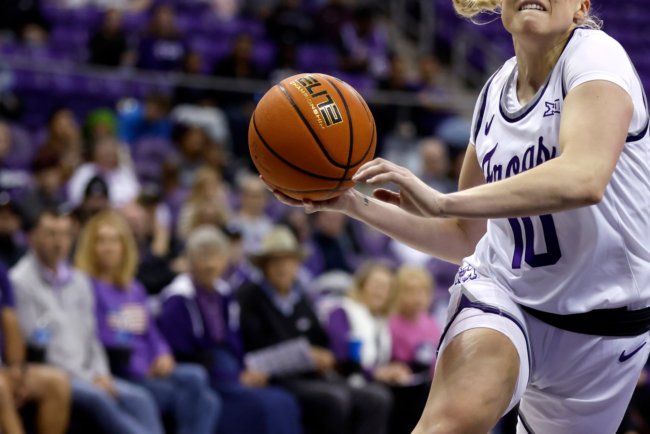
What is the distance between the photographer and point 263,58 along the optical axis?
890 inches

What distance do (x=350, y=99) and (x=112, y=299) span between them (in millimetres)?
6320

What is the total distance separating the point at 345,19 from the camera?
2417 centimetres

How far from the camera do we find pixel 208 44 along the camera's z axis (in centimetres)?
2264

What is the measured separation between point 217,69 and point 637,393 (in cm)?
770

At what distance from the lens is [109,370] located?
476 inches

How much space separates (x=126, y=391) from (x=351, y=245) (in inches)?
242

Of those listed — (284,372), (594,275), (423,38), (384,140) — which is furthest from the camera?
(423,38)

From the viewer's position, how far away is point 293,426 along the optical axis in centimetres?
1242

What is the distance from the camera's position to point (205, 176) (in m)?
15.8

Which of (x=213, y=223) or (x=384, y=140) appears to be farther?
(x=384, y=140)

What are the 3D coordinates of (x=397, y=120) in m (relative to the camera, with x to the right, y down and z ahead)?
(0.79, -1.06, 20.95)

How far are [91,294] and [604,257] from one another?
22.9 ft

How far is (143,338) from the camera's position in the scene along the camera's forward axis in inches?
487

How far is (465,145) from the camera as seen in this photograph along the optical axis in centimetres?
2073

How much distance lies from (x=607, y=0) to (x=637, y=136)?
23514 millimetres

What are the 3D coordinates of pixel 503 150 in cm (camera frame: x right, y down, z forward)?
(53, -20, 565)

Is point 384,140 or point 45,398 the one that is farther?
point 384,140

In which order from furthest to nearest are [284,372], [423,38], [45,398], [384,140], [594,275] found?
[423,38] → [384,140] → [284,372] → [45,398] → [594,275]

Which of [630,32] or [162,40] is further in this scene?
[630,32]

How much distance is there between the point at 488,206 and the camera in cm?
474

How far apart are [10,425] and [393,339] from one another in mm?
4228

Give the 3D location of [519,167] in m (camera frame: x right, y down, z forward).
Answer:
(0.57, -0.14, 5.55)
